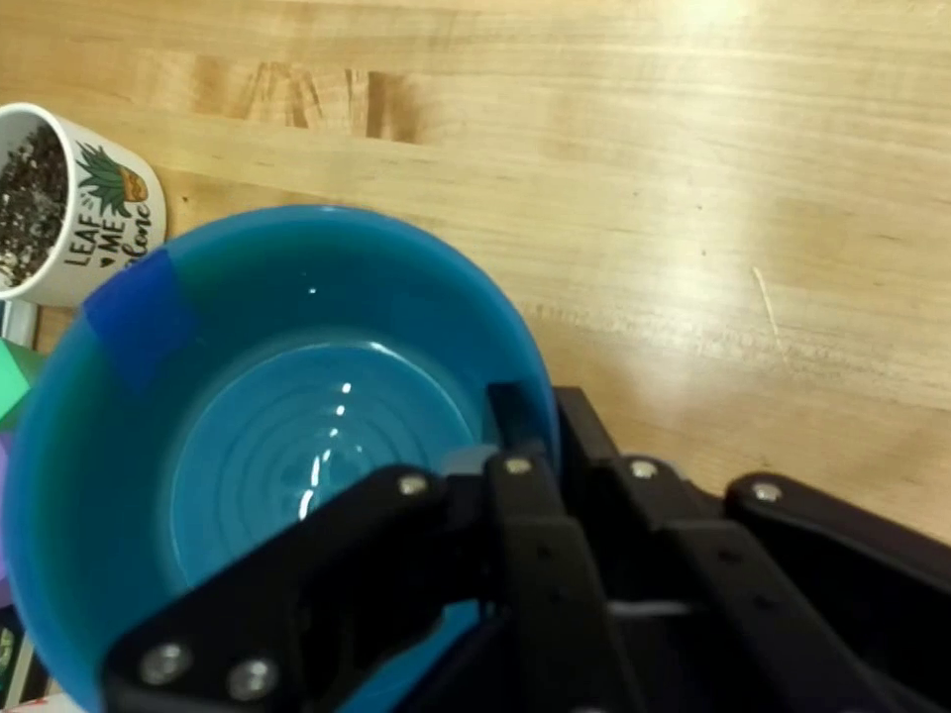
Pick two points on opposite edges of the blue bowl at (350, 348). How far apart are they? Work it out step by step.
Physical size ≈ 12.0 cm
Edges: (4, 549), (487, 277)
Size in pixels = sqrt((487 - 4)^2 + (549 - 277)^2) = 554 px
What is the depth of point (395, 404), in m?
0.20
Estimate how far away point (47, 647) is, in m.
0.15
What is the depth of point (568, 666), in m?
0.07
